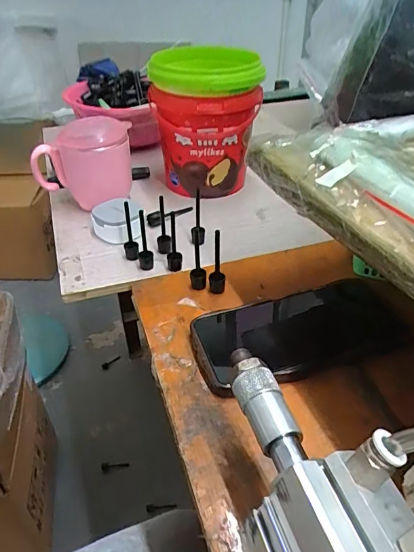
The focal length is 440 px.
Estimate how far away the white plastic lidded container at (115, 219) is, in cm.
48.9
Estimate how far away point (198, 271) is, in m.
0.39
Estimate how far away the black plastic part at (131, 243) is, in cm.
43.9
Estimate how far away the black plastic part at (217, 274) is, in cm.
38.6
